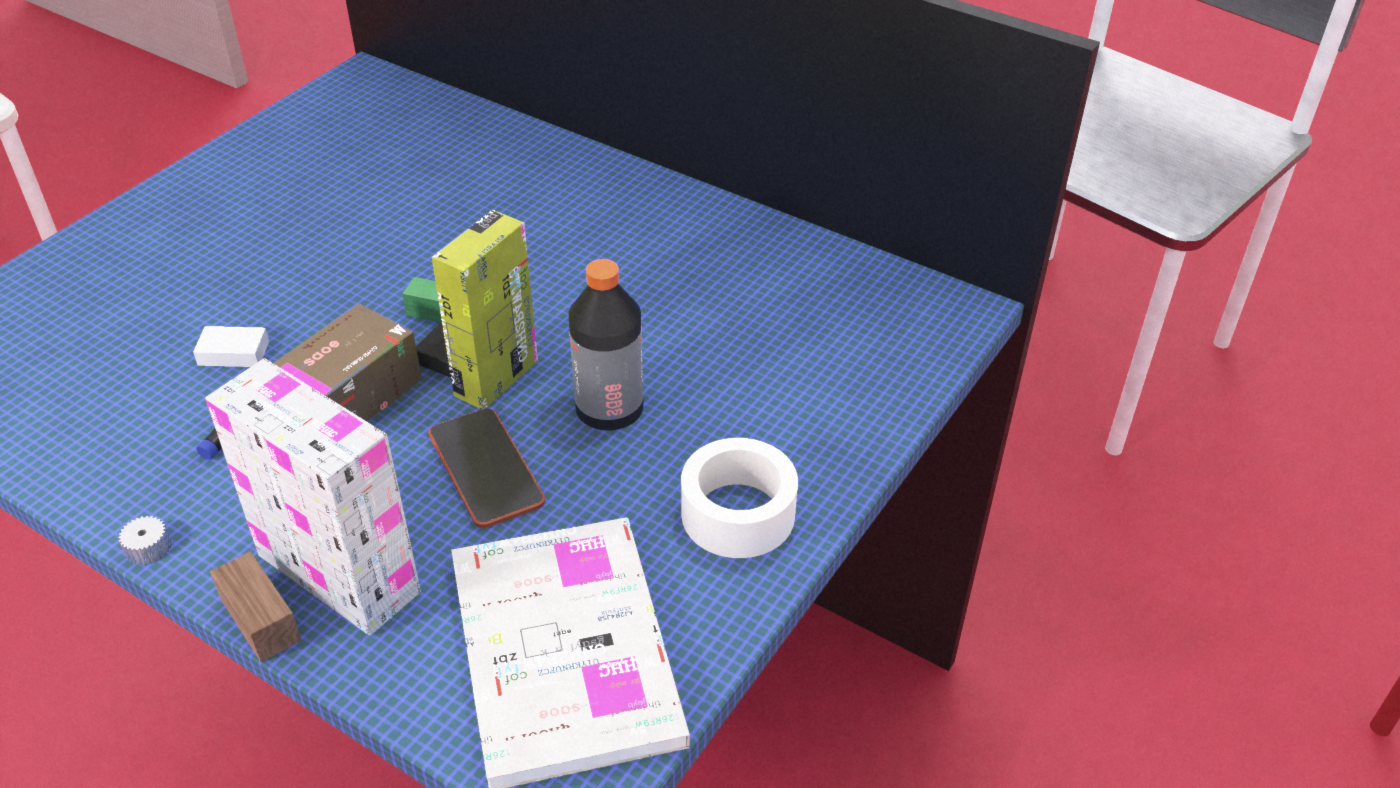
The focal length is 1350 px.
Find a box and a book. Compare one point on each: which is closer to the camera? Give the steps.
Box: at (357, 361), depth ~ 131.7 cm
Book: at (565, 654), depth ~ 112.4 cm
Compare the depths: 112.4 < 131.7
Closer to the camera: book
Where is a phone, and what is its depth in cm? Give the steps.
Location: (486, 468)
Edge pixels: (454, 483), (517, 451)
Apparent span = sqrt((517 - 454)**2 + (483 - 451)**2) = 71 px
True span ~ 6.9 cm
Distance from the camera = focal length * true span / apparent span = 1350 * 6.9 / 71 = 131.2 cm
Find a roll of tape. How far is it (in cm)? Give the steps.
Location: (738, 470)
Edge pixels: (739, 438), (739, 557)
Apparent span = 557 - 438 = 119 px
True span ~ 11.5 cm
Distance from the camera = focal length * true span / apparent span = 1350 * 11.5 / 119 = 130.5 cm
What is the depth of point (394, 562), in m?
1.14
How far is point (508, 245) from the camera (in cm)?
128.6
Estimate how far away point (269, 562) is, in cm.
121.4
